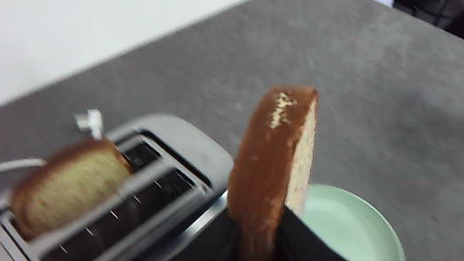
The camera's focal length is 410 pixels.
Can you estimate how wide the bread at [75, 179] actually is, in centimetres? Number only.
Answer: 5.7
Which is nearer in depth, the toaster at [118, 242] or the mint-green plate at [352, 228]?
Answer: toaster
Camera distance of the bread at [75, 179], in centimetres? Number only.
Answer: 36.6
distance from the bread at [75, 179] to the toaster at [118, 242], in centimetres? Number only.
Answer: 6.9
